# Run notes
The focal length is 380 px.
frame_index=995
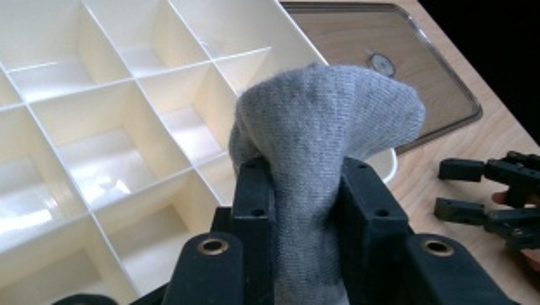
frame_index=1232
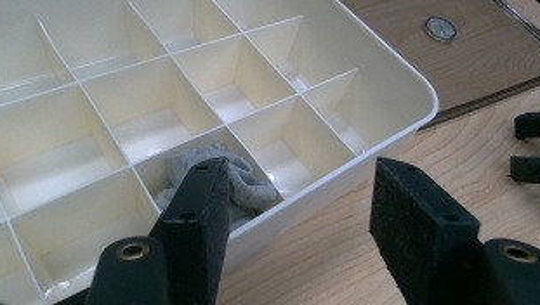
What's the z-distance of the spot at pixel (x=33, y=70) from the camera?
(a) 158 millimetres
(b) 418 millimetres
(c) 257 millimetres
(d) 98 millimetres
(c) 257 millimetres
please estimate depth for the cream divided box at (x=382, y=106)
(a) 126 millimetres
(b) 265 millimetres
(b) 265 millimetres
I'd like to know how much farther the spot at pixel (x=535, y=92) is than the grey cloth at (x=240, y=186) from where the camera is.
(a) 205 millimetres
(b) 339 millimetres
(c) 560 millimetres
(a) 205 millimetres
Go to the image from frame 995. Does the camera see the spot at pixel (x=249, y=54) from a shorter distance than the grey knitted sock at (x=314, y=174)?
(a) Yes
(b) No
(b) No
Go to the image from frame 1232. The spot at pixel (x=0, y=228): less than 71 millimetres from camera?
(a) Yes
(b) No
(b) No
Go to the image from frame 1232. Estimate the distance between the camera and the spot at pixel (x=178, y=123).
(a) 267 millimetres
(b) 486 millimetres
(a) 267 millimetres
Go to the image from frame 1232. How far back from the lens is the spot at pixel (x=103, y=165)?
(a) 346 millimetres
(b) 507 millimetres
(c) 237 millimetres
(c) 237 millimetres
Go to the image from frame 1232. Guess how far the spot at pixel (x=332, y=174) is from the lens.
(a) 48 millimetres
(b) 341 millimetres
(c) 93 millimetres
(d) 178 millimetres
(d) 178 millimetres
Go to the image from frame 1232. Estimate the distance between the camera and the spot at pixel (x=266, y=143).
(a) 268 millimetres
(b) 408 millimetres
(a) 268 millimetres
